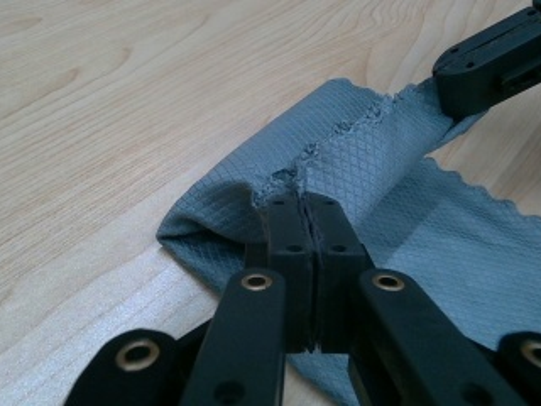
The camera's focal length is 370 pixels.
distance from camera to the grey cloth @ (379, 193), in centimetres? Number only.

12.1

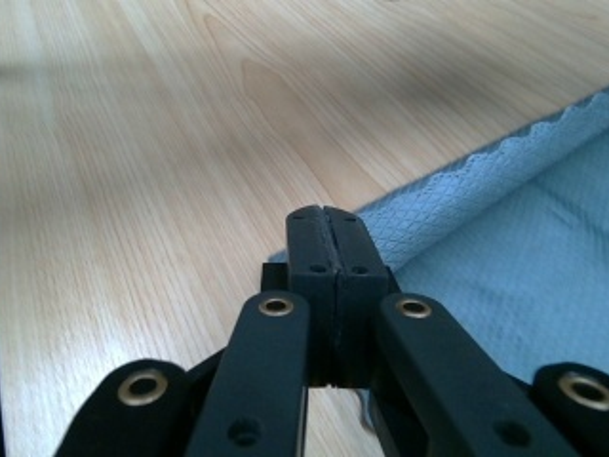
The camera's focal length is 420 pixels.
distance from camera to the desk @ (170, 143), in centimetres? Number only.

18.8

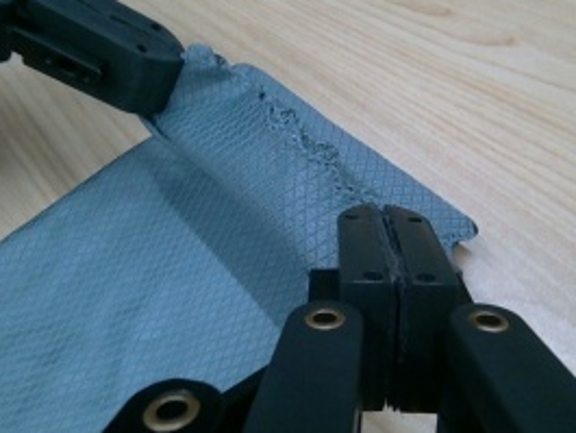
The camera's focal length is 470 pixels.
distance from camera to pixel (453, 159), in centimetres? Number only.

16.3

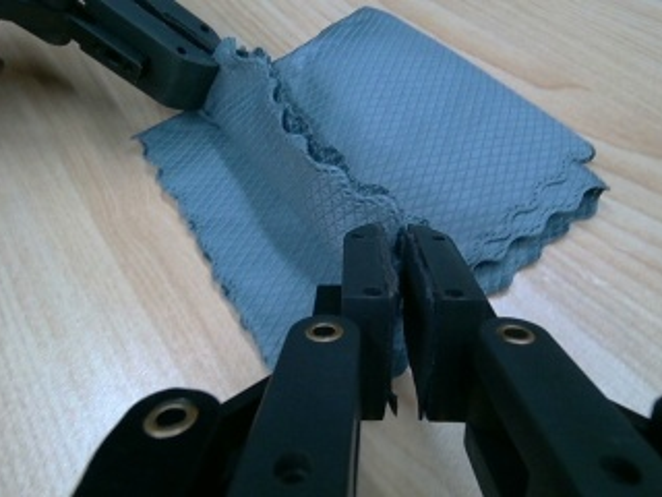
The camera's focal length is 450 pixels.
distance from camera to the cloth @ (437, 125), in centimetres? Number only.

15.0

